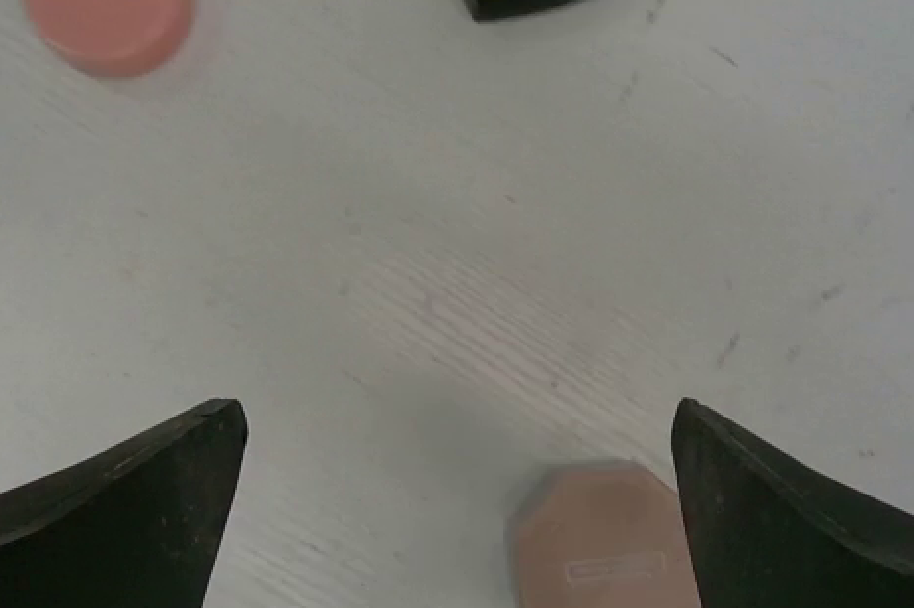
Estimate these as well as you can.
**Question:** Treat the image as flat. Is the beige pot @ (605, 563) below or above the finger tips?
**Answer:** below

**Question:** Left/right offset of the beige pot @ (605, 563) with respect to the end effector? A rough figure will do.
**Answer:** right by 4 cm

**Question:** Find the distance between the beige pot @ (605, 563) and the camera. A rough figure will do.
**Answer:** ~25 cm

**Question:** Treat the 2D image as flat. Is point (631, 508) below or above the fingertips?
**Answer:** below

